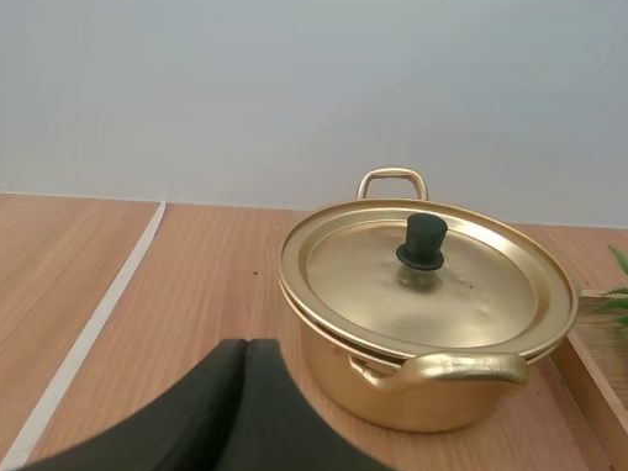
Prompt: Could you estimate how much farther the spot at pixel (x=189, y=165) is from the camera than the spot at pixel (x=352, y=268)? I need it in centimetres.
Response: That's about 19.7 centimeters.

Prompt: Need depth of the spot at pixel (x=264, y=335) from the camera. I need it in centimetres.
Response: Approximately 33.2 centimeters.

Prompt: For this image, determine the depth of the spot at pixel (x=607, y=223). I need it in centimetres.
Response: Roughly 50.4 centimeters from the viewpoint.

Prompt: What is the depth value of the spot at pixel (x=268, y=107)? I need it in centimetres.
Response: I'd estimate 44.6 centimeters.

Prompt: For this image, determine the depth of the spot at pixel (x=369, y=155). I need it in centimetres.
Response: About 46.9 centimeters.

Prompt: How far does the camera sit from the spot at pixel (x=578, y=54)? I need it in centimetres.
Response: That's 41.8 centimeters.

Prompt: Estimate the true distance between the spot at pixel (x=352, y=268) and the spot at pixel (x=369, y=155). I need it in centimetres.
Response: That's roughly 21.4 centimeters.

